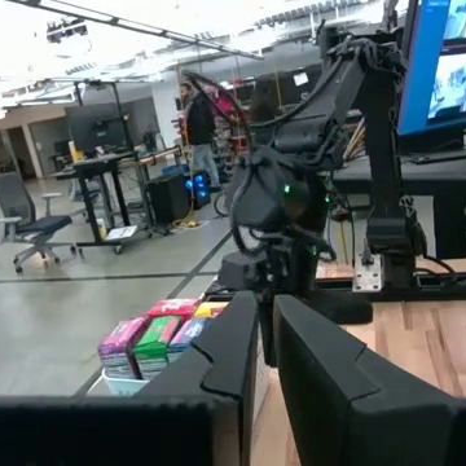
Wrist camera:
**Question:** my fingertips and the purple Raisin Bran box at x=117, y=344, less than 24 inches apart? Write 1 for yes and 0 for no.
**Answer:** 1

